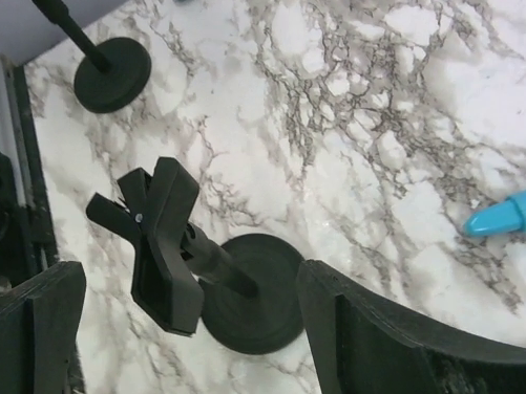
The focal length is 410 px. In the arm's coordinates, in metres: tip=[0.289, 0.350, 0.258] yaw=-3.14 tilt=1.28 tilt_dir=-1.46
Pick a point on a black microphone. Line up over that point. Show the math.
Black microphone: pixel (112, 74)
Where the gripper would land: (288, 335)
Offset right in the picture: about -0.191 m
Offset up in the picture: about 0.323 m
Picture right, in the arm's axes = (cos(yaw), sin(yaw)) = (cos(-3.14), sin(-3.14)) = (-1.000, -0.002)
Picture up, in the arm's axes = (-sin(yaw), cos(yaw)) = (0.002, -1.000)
Move = offset right * picture right + offset up * picture up = -0.191 * (-1.000, -0.002) + 0.323 * (0.002, -1.000) = (0.192, -0.323) m
Target = tip + move = (0.289, 0.350) + (0.192, -0.323) = (0.481, 0.027) m
Distance to move = sqrt(0.192^2 + (-0.323)^2) = 0.376 m
Lined up to begin with (within 0.02 m)? 0.376 >= 0.02, so no
